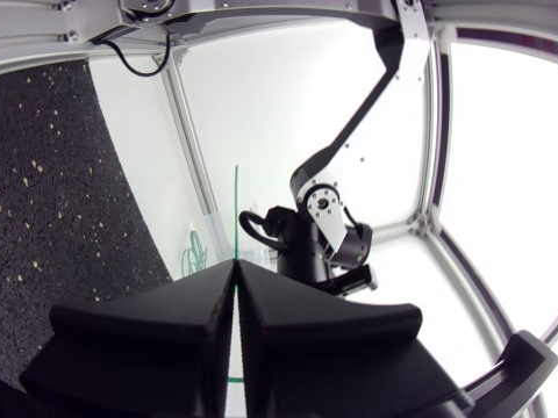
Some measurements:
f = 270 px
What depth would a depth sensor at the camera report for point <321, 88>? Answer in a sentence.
Point <321, 88> appears at a camera distance of 656 mm.
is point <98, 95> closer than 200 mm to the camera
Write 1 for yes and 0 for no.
0
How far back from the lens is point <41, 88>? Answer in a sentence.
The range from the camera to point <41, 88> is 153 mm.
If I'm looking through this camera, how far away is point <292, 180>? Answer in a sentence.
The depth at point <292, 180> is 327 mm.
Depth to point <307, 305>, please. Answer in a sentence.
In this image, the depth of point <307, 305> is roughly 55 mm.
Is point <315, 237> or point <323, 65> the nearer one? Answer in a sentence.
Between point <315, 237> and point <323, 65>, the one more in the foreground is point <315, 237>.
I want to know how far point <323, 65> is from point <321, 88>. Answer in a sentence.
The Euclidean distance from point <323, 65> to point <321, 88> measures 65 mm.
